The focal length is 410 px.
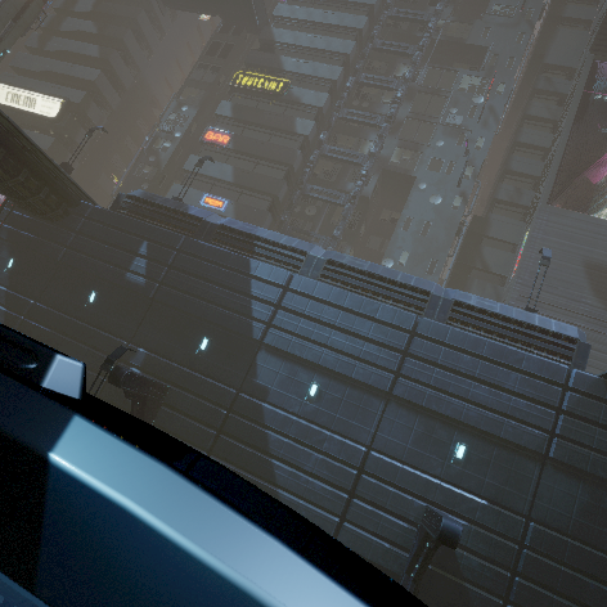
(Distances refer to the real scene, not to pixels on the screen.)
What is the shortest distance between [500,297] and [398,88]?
64.6 ft

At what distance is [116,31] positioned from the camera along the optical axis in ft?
150

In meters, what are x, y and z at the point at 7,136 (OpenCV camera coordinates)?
(-12.85, -7.15, 17.98)

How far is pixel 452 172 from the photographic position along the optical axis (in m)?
34.7

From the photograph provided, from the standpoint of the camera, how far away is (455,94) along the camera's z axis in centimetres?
3752

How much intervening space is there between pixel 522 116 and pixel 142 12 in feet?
135

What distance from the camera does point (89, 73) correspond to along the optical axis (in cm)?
4405

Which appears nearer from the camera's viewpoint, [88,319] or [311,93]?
[88,319]

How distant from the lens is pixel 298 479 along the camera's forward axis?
15879 mm

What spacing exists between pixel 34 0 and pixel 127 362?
37410 mm

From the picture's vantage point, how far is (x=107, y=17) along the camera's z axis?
157 feet

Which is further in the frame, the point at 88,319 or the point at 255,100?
the point at 255,100

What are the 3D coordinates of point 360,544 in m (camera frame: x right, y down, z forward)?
(2.10, 8.95, 14.77)

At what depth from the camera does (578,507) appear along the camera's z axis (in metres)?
14.5

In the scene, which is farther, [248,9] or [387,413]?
[248,9]

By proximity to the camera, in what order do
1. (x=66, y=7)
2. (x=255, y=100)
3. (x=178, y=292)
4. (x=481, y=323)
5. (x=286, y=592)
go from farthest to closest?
1. (x=66, y=7)
2. (x=255, y=100)
3. (x=178, y=292)
4. (x=481, y=323)
5. (x=286, y=592)

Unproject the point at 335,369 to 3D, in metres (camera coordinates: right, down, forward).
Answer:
(1.31, 2.85, 17.29)

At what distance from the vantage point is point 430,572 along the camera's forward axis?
557 inches

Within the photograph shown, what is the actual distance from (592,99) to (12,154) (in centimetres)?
6198

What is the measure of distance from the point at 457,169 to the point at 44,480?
38.1 m

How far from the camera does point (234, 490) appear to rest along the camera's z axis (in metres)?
0.96

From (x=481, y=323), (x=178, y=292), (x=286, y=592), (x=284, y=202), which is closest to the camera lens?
(x=286, y=592)

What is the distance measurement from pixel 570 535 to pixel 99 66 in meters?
56.3
